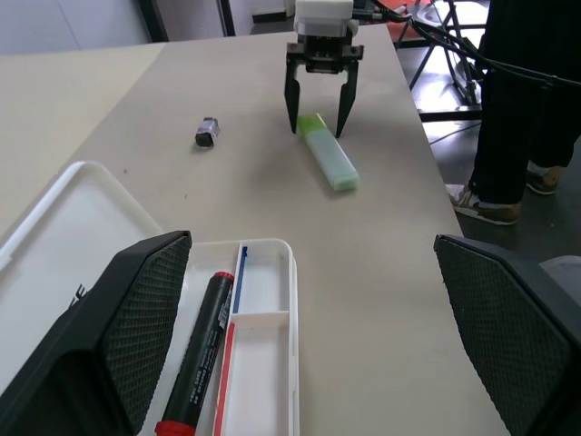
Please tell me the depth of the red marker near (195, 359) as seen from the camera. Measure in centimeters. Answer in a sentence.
Along the camera's viewing axis, the red marker near (195, 359) is 19.9 centimeters out.

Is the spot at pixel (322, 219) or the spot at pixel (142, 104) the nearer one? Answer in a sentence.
Between the spot at pixel (322, 219) and the spot at pixel (142, 104), the one more in the foreground is the spot at pixel (322, 219).

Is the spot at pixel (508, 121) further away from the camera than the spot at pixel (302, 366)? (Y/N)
Y.

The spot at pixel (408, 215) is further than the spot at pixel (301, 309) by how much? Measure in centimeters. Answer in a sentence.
The spot at pixel (408, 215) is more remote from the camera than the spot at pixel (301, 309) by 5.6 centimeters.

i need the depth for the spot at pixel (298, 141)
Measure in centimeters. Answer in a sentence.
From where the picture was taken, the spot at pixel (298, 141) is about 37.2 centimeters away.

